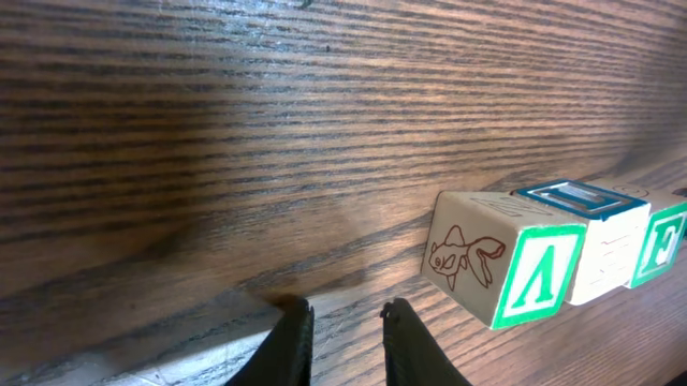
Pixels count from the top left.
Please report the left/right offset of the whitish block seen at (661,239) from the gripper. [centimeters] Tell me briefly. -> 11.3 cm to the right or so.
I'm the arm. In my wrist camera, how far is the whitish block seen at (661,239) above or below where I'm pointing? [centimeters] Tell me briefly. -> 0.4 cm up.
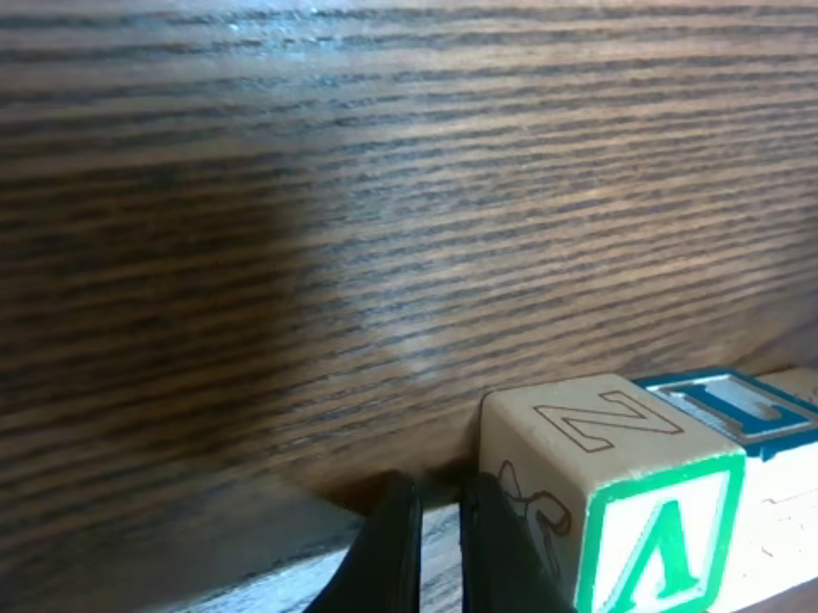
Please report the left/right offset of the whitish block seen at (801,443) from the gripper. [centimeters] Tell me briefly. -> 6.1 cm to the right or so.
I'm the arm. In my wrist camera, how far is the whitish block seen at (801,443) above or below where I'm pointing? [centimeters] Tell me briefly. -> 1.3 cm up.
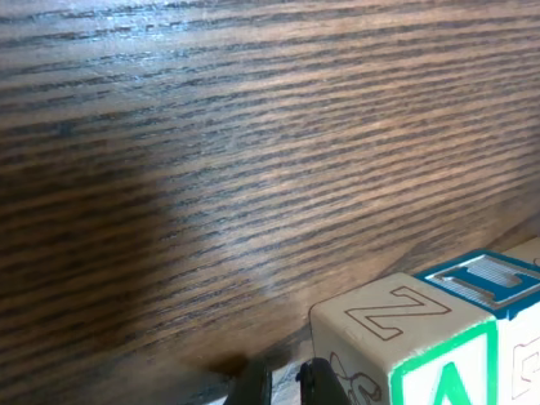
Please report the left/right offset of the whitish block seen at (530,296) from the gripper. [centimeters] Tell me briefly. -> 5.9 cm to the right or so.
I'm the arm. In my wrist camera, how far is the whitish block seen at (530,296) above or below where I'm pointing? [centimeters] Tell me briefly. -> 1.6 cm up.
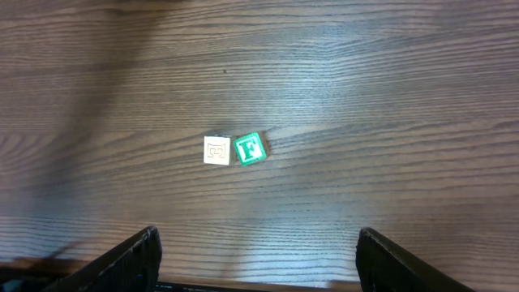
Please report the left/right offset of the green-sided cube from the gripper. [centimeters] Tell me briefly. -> 0.7 cm to the left or so.
